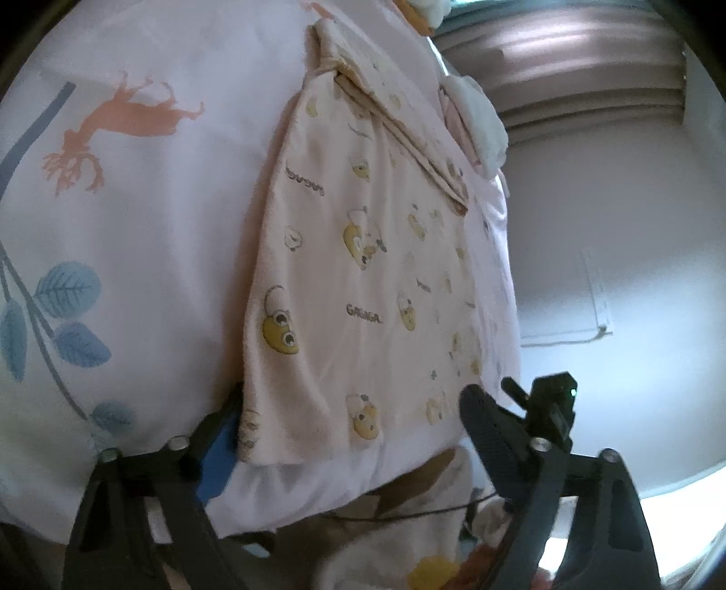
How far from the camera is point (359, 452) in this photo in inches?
5.74

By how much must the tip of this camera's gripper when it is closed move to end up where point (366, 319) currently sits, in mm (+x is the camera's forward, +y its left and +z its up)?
(35, -3, 30)

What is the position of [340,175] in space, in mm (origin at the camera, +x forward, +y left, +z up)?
(168, 14, 90)

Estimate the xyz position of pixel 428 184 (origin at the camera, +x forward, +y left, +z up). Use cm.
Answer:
(33.5, -8.7, 16.9)

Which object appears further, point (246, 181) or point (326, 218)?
point (326, 218)

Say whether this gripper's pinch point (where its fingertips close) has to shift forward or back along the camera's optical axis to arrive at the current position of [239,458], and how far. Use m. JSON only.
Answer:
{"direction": "back", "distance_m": 0.047}

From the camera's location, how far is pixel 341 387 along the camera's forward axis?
5.48 inches

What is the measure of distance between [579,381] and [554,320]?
0.320 m

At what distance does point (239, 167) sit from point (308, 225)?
0.047 meters

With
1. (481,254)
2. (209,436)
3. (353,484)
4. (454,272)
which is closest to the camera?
(209,436)

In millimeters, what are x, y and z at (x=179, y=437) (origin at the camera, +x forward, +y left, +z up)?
(67, 57, -39)

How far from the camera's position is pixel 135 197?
0.235 feet

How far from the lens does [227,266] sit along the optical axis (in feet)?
0.337

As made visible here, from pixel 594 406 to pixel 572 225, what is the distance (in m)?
0.885

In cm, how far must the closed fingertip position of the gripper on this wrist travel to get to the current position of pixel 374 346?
4.1

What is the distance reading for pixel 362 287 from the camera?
6.62 inches

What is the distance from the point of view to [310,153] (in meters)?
0.148

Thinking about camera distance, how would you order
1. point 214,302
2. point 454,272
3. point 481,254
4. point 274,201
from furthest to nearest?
point 481,254
point 454,272
point 274,201
point 214,302

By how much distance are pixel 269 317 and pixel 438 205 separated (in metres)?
0.316

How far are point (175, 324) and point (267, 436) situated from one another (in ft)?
0.171

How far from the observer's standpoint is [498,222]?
0.873 meters

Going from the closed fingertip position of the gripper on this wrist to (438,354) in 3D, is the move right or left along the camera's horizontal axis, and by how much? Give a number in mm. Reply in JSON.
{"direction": "right", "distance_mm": 69}

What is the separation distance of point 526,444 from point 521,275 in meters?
1.382

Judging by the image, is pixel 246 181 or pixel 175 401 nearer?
pixel 175 401

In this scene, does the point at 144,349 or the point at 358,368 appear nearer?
the point at 144,349

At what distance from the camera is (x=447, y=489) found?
0.327m

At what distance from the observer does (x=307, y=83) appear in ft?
0.521
